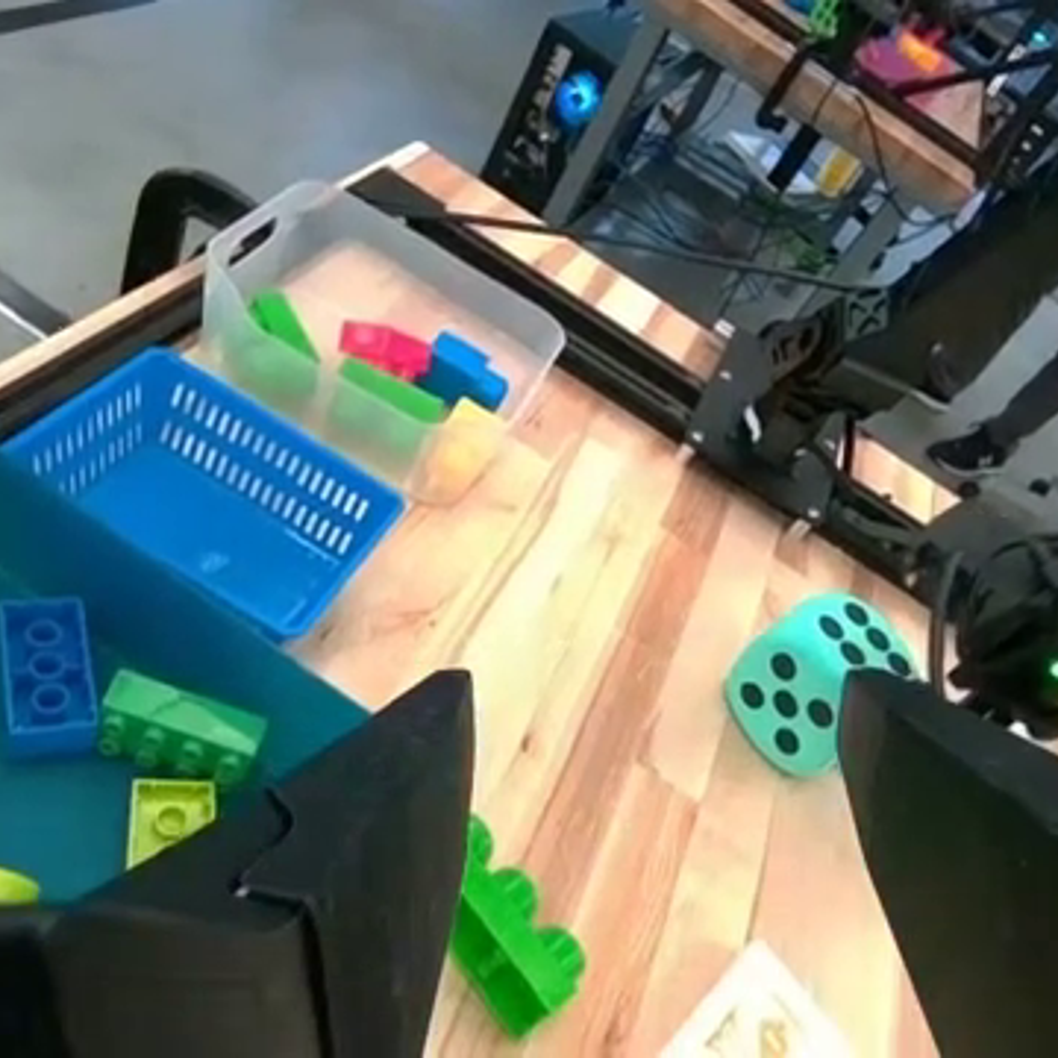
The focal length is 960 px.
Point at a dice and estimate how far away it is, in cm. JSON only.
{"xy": [830, 642], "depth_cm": 55.3}
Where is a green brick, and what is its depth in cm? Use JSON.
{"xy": [171, 730], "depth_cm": 38.3}
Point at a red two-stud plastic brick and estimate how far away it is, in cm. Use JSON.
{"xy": [392, 351], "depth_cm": 57.5}
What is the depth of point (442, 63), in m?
3.025
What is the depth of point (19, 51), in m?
2.081
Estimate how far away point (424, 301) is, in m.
0.682
